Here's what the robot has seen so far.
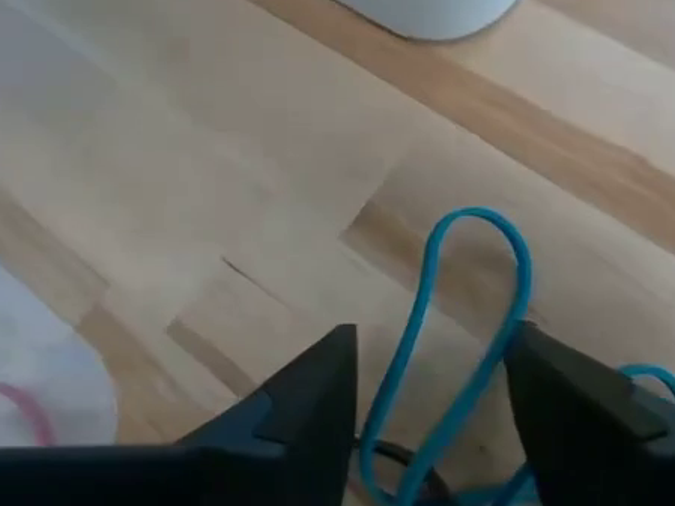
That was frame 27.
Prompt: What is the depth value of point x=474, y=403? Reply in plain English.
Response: Roughly 110 millimetres from the viewpoint.

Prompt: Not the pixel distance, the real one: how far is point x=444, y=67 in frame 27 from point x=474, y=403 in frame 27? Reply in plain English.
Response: Around 90 millimetres.

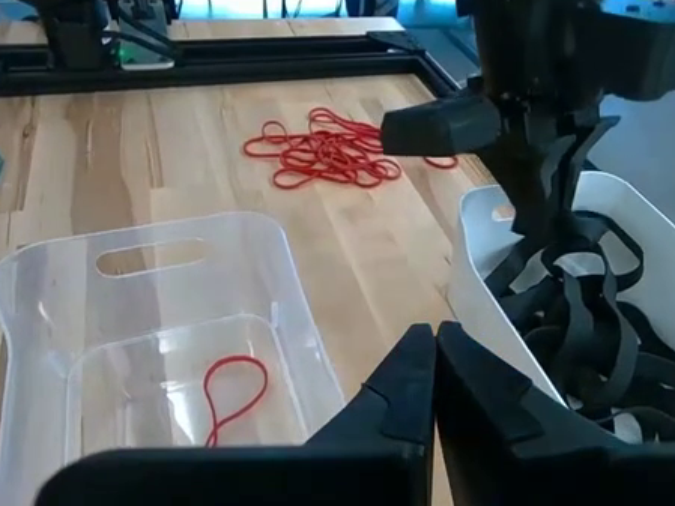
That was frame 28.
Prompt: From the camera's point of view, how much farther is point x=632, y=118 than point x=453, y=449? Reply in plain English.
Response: Estimated 2402 millimetres.

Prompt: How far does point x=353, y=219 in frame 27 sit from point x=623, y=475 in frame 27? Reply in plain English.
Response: Straight line: 86 millimetres.

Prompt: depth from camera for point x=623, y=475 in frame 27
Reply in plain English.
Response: About 57 millimetres from the camera.

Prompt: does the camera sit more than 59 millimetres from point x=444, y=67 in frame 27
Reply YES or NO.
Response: YES.

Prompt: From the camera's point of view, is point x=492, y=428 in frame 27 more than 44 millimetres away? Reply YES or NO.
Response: YES.

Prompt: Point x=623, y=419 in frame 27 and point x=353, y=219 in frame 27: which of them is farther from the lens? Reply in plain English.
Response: Point x=353, y=219 in frame 27 is more distant.

